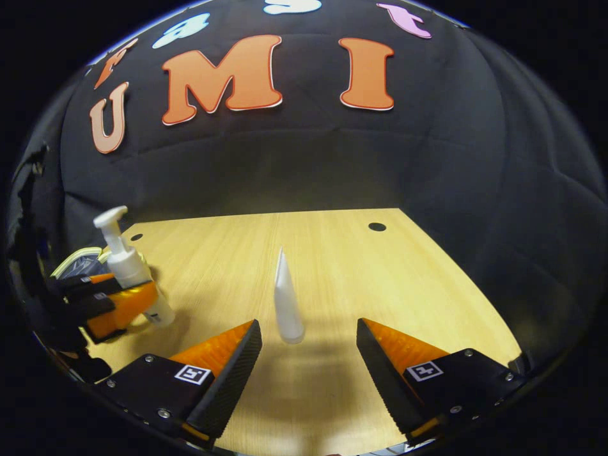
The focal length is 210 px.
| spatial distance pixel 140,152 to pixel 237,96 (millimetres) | 378 |
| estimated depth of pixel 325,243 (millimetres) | 508 |
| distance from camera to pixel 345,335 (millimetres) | 267 |
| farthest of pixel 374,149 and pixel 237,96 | pixel 374,149 |
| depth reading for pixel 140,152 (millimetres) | 464 |
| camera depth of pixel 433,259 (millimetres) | 421 |
